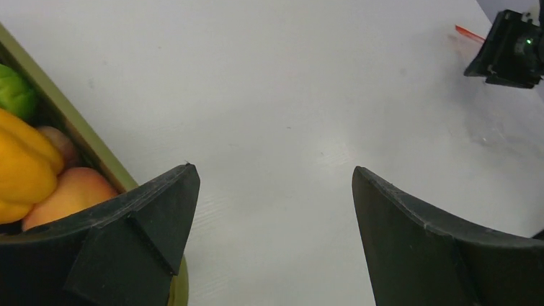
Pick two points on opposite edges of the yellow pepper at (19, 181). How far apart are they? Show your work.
Actual size ≈ 7.2 cm
Edge pixels: (19, 119), (19, 219)
Size in the image = 219 - 119 = 100 px
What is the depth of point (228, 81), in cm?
46.5
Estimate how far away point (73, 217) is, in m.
0.084
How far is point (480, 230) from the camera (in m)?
0.075
